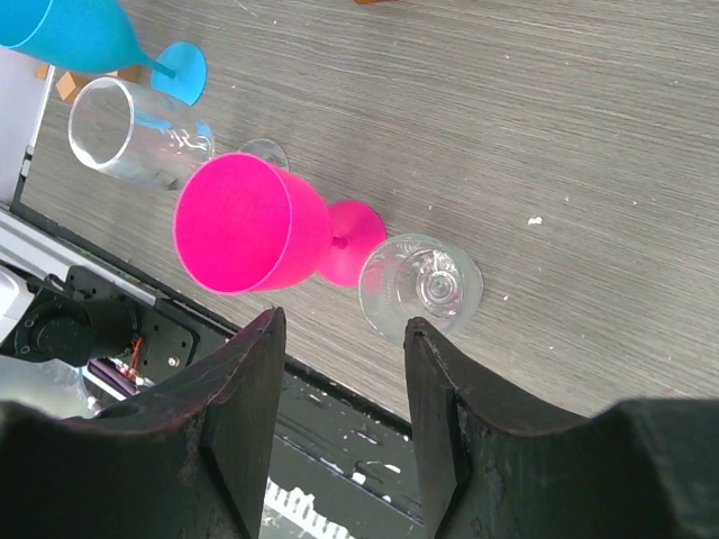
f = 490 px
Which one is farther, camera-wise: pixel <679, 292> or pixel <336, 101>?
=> Pixel <336, 101>
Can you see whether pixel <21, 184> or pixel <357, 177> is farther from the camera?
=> Pixel <21, 184>
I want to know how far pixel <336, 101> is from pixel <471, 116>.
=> 12.3 centimeters
